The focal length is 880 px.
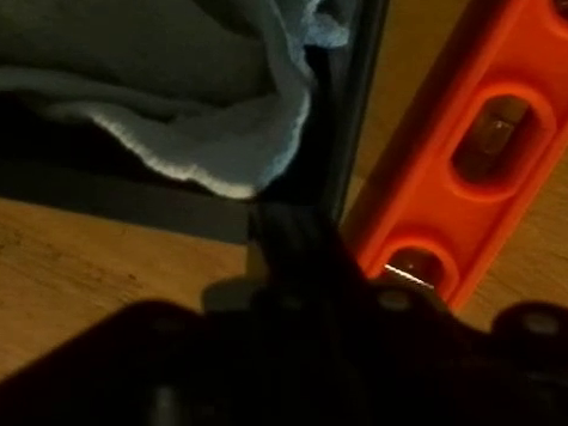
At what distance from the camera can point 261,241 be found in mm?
154

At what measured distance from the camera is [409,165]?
1.040ft

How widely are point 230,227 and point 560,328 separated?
0.080 m

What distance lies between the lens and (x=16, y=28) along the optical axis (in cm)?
19.5

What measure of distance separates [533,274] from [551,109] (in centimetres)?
6.8

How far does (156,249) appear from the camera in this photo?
1.133ft

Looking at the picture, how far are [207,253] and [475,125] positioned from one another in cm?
11.0

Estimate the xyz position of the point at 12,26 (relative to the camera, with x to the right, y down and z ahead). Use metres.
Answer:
(-0.063, -0.043, 0.195)

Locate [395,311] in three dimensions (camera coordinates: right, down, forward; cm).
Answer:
(1.5, 1.4, 13.1)

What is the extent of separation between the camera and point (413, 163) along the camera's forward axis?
31.6 cm

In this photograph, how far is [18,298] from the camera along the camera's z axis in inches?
13.95

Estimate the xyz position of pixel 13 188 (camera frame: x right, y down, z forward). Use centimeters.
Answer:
(-6.2, -0.5, 19.5)

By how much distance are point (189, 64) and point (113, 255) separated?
16.8cm

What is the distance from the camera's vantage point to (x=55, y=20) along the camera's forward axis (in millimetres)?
194

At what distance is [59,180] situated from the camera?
0.193 m

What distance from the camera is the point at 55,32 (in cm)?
19.4
